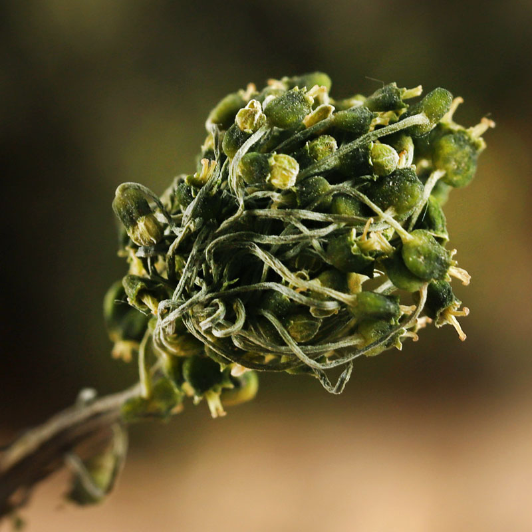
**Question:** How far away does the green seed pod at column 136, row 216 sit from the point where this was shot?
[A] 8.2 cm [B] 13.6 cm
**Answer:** [A]

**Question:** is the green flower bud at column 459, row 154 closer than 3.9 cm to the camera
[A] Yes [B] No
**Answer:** [B]

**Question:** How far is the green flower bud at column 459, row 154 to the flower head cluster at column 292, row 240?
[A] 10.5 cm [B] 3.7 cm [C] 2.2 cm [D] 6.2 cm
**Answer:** [C]

